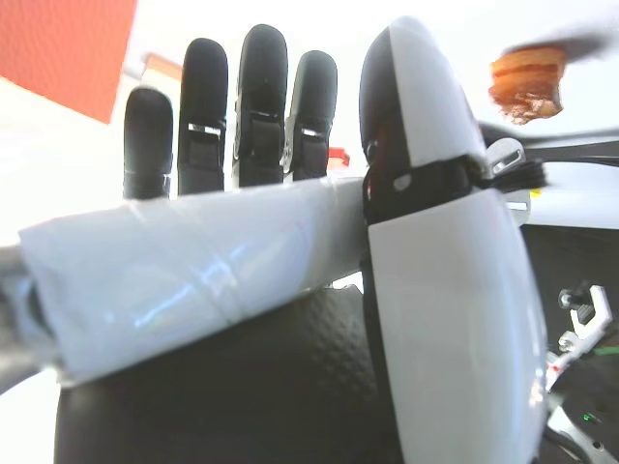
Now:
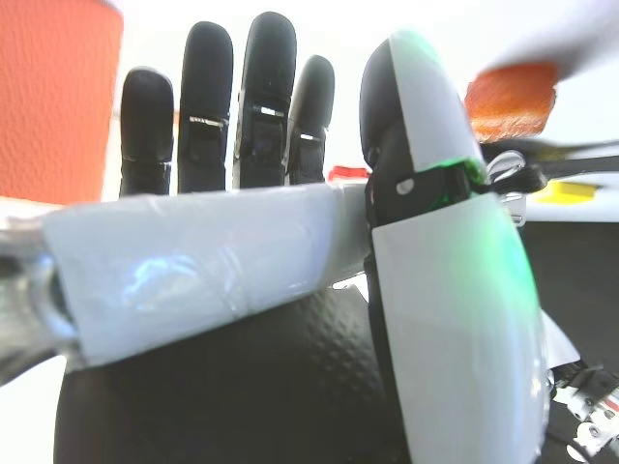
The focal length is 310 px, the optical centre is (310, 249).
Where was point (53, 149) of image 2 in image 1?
[74, 53]
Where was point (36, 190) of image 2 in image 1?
[53, 90]
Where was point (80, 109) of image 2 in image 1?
[104, 21]
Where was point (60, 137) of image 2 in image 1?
[82, 44]
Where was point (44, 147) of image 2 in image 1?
[66, 49]
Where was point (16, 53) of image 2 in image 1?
out of view
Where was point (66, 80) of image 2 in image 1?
out of view
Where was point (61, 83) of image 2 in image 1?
out of view
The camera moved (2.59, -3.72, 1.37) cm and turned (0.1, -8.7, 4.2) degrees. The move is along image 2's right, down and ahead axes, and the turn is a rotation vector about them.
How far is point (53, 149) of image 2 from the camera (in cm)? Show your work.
In image 1: (74, 53)
Lens distortion: too large to triangulate
Depth by eye ~ 13.9 cm
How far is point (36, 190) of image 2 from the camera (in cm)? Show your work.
In image 1: (53, 90)
Lens distortion: too large to triangulate
Depth by eye ~ 13.5 cm
